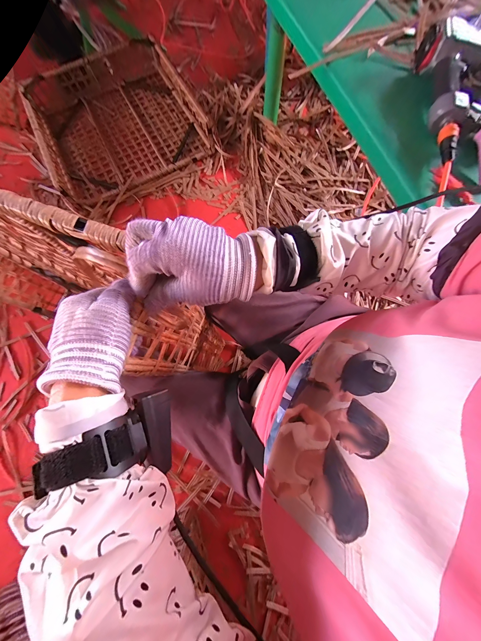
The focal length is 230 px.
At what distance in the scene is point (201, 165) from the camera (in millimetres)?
1040

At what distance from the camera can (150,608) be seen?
0.132 metres

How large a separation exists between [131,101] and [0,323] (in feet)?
3.840

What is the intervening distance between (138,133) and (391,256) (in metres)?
1.343

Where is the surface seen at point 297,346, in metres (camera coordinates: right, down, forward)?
(0.084, 0.039, 0.346)

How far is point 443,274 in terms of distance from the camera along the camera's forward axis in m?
0.207

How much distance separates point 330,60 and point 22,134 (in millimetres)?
1426

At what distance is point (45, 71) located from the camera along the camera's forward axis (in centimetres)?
102.5

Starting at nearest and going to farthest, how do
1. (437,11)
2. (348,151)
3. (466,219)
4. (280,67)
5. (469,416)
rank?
(469,416) → (466,219) → (437,11) → (280,67) → (348,151)

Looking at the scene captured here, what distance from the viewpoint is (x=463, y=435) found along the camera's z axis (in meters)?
0.119

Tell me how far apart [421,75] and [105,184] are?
3.595ft

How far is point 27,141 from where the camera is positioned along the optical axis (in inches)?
43.41

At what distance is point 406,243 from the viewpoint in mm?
230

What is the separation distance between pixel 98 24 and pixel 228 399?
5.898 feet

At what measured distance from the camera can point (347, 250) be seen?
223mm

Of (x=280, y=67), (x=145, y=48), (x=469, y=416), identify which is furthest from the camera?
(x=145, y=48)

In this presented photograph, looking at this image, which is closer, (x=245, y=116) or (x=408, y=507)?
(x=408, y=507)

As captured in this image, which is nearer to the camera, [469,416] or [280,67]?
[469,416]

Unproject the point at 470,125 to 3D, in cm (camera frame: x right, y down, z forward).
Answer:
(40.0, -33.9, 40.9)

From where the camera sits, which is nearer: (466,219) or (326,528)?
(326,528)

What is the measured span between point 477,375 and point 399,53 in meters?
0.688

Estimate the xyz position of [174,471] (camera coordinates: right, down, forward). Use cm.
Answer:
(-21.2, 48.2, 74.9)

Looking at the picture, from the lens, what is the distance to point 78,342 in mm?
166
